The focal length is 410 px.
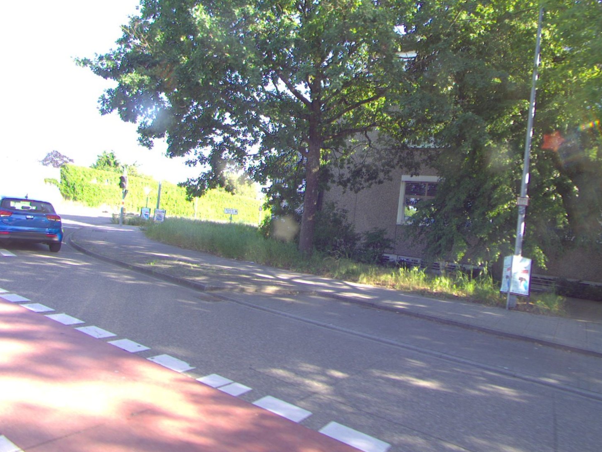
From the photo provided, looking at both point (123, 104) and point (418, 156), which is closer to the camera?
point (123, 104)

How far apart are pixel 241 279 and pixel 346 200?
43.2ft

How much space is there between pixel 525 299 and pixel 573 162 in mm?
4521

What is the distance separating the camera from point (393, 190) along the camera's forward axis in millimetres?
20770

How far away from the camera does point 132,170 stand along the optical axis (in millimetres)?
72131

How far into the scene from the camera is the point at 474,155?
1152 centimetres

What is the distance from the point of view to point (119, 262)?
11177mm

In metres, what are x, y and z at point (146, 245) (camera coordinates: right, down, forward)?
(-5.81, 0.71, 16.02)

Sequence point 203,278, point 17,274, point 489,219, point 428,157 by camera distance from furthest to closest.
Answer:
point 428,157 > point 489,219 > point 203,278 > point 17,274

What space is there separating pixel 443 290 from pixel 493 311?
189cm

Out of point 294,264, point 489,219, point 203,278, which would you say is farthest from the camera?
point 294,264

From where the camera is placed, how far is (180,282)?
9338mm

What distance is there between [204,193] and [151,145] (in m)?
2.65

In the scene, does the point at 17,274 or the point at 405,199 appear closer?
the point at 17,274

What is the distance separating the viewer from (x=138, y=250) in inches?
552

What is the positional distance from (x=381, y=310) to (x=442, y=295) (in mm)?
2704

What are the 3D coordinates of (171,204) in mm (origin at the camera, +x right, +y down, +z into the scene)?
(-22783, -3711, 74814)

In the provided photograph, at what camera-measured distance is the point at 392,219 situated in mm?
20696

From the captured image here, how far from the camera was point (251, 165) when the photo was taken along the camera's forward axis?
17.5m

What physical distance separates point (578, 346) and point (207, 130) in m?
14.6

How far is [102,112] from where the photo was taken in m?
12.3

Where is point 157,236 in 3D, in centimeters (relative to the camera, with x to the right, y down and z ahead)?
(-634, 44, 1880)
